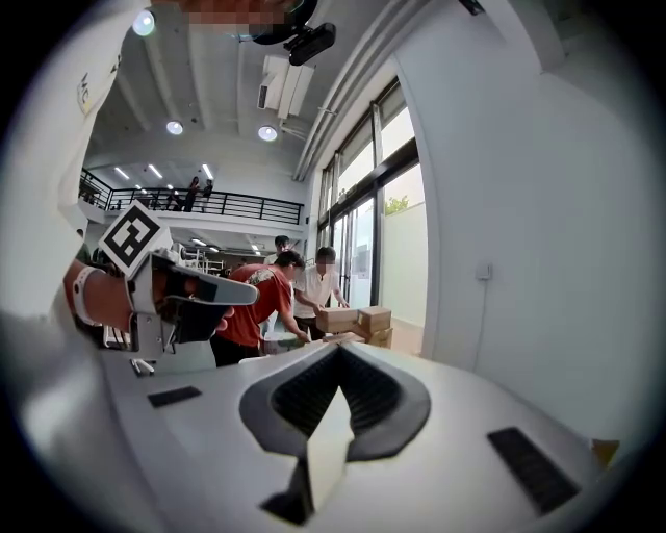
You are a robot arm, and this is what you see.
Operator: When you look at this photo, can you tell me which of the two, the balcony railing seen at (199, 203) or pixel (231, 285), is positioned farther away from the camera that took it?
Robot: balcony railing seen at (199, 203)
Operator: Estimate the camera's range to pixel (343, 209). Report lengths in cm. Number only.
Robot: 299.1
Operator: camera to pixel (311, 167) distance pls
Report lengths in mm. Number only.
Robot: 4807
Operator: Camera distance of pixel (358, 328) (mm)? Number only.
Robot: 1444
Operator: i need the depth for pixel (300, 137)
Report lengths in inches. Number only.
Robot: 155.3
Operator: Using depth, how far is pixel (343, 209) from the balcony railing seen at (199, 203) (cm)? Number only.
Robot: 507.8
